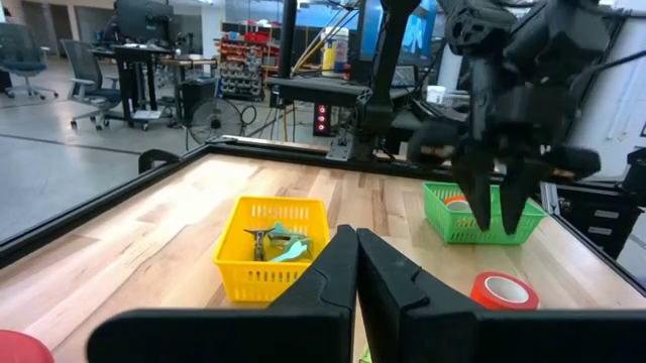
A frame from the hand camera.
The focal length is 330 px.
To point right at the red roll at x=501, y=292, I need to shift 188 millimetres to the right and 186 millimetres down.
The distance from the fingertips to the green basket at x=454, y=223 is 416 millimetres.
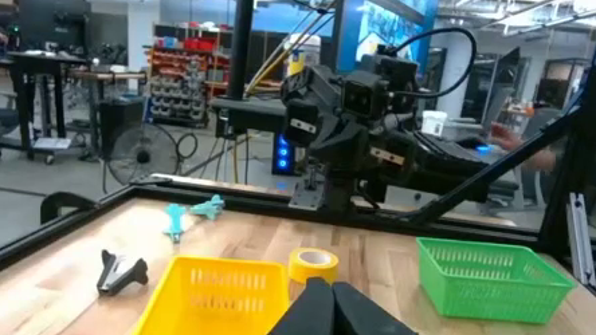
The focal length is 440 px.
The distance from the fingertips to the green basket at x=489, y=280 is 429 millimetres.
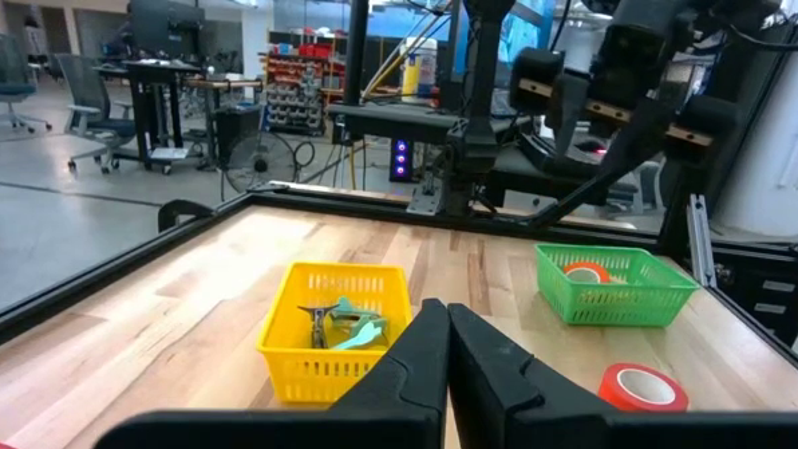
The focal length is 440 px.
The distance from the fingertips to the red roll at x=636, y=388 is 336 millimetres.
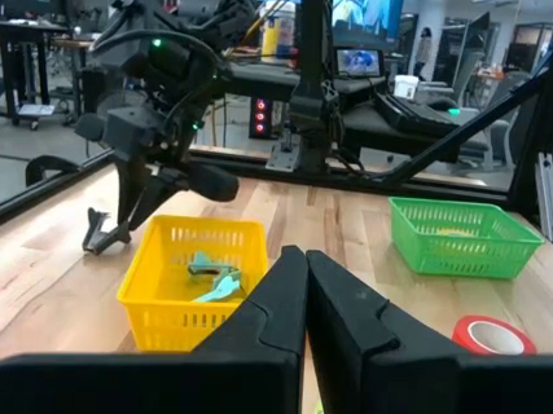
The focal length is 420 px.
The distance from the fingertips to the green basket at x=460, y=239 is 431 millimetres.
